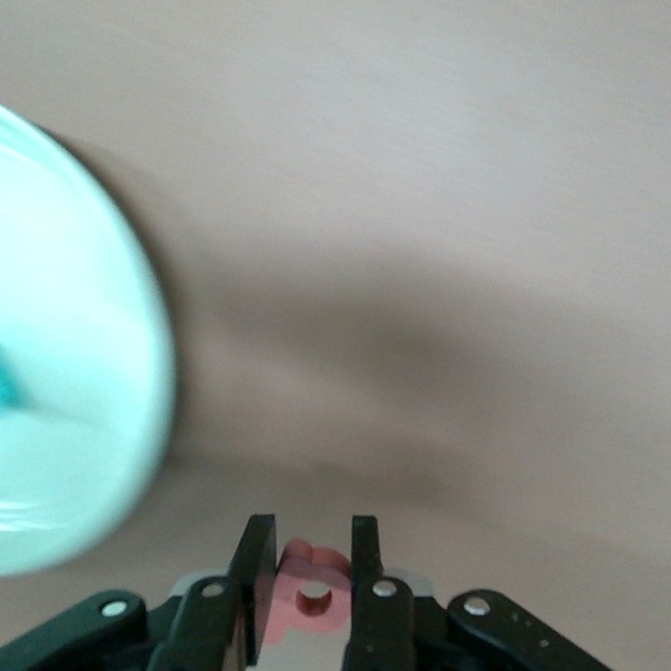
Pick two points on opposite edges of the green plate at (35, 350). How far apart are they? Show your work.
Actual span ≈ 17.6 cm
Edges: (34, 127), (34, 569)
Apparent span = 569 - 127 = 442 px
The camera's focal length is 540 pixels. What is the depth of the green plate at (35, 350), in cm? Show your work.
Depth = focal length · actual span / apparent span = 540 · 17.6 / 442 = 21.5 cm
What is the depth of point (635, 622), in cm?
23.5
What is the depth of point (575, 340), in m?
0.209
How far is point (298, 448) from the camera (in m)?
0.230
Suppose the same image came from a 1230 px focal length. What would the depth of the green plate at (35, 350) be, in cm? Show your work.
Depth = focal length · actual span / apparent span = 1230 · 17.6 / 442 = 49.0 cm
